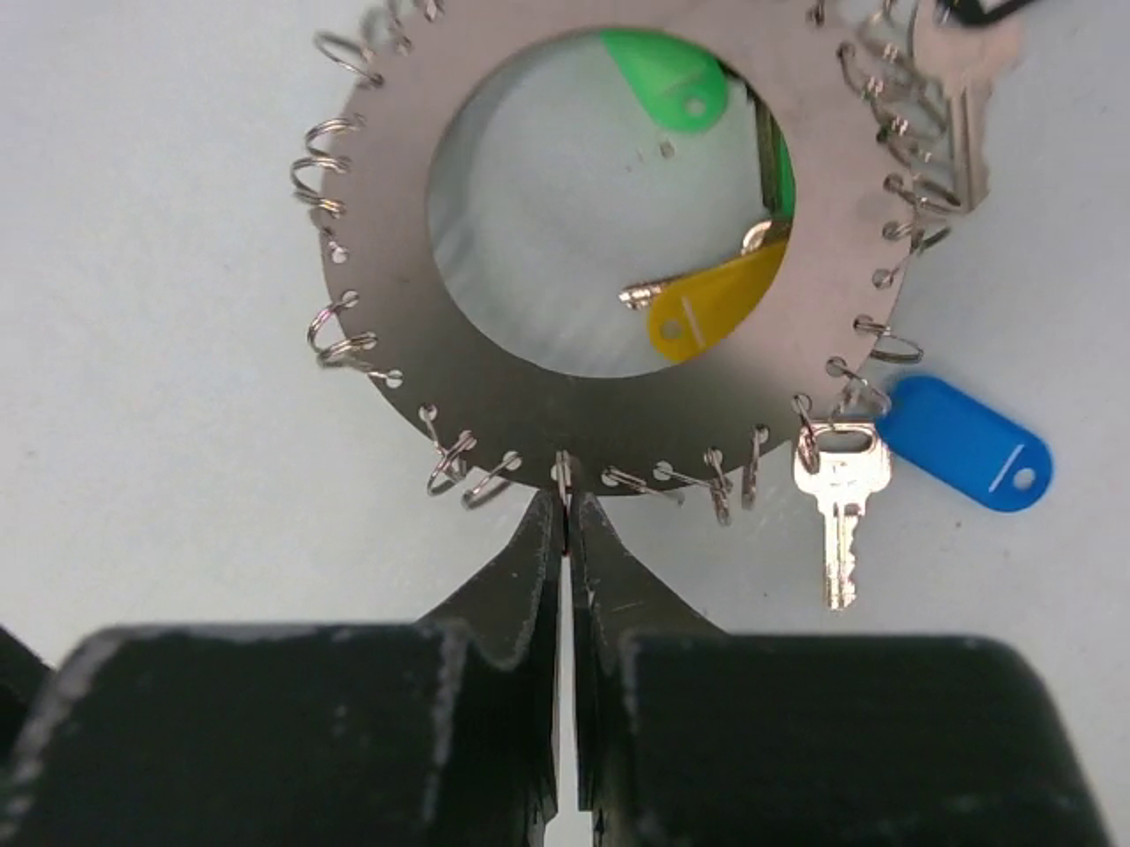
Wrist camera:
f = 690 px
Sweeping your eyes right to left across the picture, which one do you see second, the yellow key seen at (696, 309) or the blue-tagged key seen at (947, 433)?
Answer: the yellow key
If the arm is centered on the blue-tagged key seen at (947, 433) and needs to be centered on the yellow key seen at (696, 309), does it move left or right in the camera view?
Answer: left
